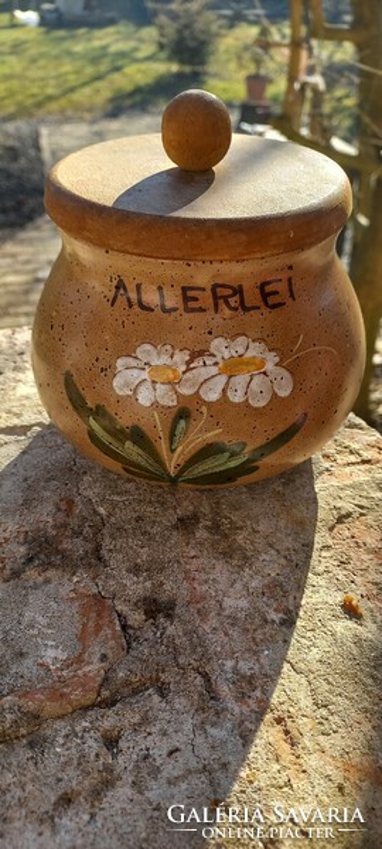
[request] Could you tell me how long the jar lid is in the real world? Use inches.
[reply] around 4.5in
[request] How far back from the lens is the jar lid? Use inches.
[reply] around 17.3in
